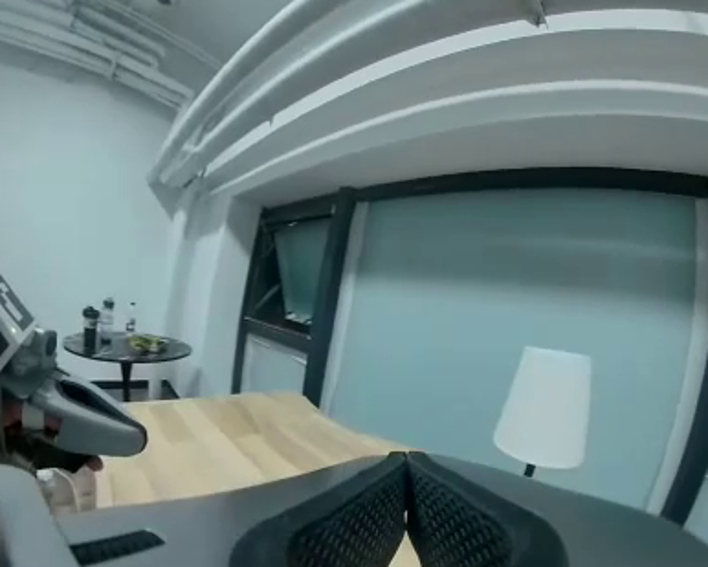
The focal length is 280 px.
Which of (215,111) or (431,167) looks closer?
(431,167)

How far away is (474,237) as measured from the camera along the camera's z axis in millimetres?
1066

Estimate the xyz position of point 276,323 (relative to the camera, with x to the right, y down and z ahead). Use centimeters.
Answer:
(-54.6, 27.4, 191.3)

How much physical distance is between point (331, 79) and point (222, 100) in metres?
0.585

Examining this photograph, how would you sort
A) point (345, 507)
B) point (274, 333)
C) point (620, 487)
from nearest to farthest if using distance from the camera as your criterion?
point (345, 507)
point (620, 487)
point (274, 333)

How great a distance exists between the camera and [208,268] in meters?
2.069

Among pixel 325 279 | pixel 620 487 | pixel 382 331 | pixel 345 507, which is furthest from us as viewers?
pixel 325 279

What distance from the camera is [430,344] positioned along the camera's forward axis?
1.109 meters

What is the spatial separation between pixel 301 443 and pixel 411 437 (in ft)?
1.971

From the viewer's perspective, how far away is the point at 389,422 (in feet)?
3.823

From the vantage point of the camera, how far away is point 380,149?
1.071m

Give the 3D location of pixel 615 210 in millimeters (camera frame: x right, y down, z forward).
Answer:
(903, -292, 708)

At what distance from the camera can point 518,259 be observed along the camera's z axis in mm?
927

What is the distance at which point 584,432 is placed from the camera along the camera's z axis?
0.936ft

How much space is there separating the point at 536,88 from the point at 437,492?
1.065 m

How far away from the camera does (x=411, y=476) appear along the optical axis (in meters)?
0.087

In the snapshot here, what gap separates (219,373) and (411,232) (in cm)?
180.5

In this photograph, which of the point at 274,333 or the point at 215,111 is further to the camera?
the point at 274,333

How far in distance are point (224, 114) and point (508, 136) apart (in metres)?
1.573

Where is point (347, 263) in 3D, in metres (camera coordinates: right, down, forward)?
(-0.036, -0.110, 1.511)

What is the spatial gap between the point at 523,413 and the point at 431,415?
784 millimetres

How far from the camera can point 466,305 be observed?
1.033m

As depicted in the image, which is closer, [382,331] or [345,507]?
[345,507]
